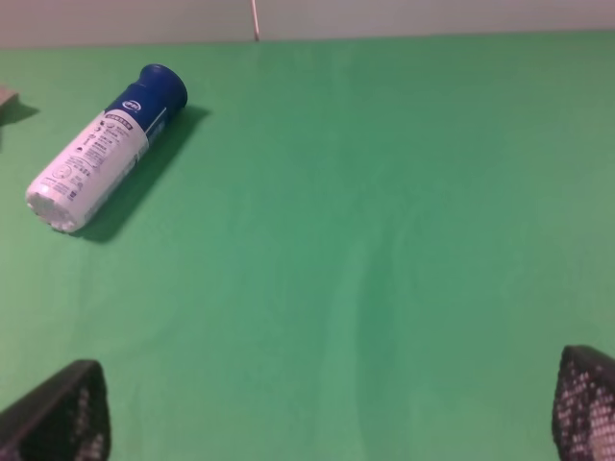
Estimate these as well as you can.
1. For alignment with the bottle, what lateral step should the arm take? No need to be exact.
Estimate: 7 inches left.
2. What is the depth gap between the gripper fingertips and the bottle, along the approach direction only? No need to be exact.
Close to 13 inches.
